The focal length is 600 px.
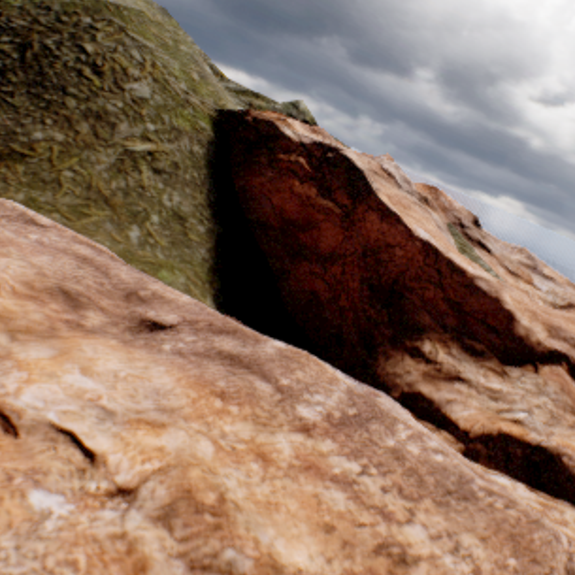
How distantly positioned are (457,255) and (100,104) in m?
21.4

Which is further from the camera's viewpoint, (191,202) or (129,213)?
(191,202)

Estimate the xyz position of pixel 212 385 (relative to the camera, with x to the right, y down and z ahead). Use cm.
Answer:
(-207, 275, 1913)

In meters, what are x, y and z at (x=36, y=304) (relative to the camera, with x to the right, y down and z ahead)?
(-7.54, 0.32, 20.25)

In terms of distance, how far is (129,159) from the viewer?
3252 cm

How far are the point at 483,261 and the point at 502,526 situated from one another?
33.1 meters

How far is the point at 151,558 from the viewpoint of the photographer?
13.8 m

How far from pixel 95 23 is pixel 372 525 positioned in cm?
3391

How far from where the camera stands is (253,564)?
14.2m

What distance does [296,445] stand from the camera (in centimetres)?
1763

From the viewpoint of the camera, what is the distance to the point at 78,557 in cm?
1337

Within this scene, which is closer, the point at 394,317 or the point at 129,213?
the point at 129,213

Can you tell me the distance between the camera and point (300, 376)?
2043cm

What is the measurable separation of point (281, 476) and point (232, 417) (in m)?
2.36

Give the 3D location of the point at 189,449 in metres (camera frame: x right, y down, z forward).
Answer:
(-2.30, 3.93, 16.55)

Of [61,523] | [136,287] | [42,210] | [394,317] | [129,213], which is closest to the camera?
[61,523]

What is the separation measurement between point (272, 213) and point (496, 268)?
854 inches

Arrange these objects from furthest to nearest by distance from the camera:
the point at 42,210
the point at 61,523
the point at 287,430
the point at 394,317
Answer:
the point at 394,317 → the point at 42,210 → the point at 287,430 → the point at 61,523

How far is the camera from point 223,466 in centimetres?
1638

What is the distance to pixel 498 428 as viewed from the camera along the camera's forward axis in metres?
27.9

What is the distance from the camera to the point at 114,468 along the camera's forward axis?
51.5ft

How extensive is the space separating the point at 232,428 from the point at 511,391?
1897 centimetres

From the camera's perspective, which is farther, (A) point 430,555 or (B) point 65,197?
(B) point 65,197
